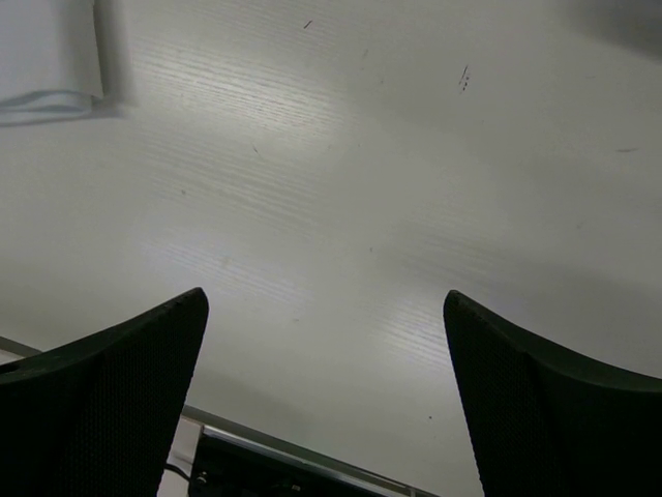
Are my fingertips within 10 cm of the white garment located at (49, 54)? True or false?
false
